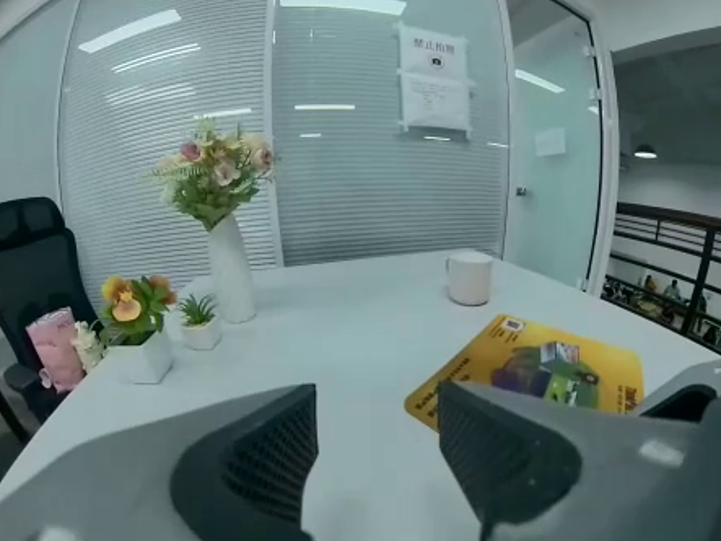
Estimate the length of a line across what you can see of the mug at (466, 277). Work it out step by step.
Actual span ≈ 8.9 cm
Edge pixels: (446, 277), (492, 277)
Apparent span = 492 − 446 = 46 px
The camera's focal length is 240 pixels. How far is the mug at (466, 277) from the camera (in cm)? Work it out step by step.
Depth = focal length × actual span / apparent span = 240 × 8.9 / 46 = 46.4 cm
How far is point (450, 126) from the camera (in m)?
0.94
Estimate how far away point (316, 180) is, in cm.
89.4
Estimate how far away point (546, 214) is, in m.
1.82
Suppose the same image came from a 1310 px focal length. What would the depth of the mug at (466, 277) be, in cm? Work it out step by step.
Depth = focal length × actual span / apparent span = 1310 × 8.9 / 46 = 253.5 cm
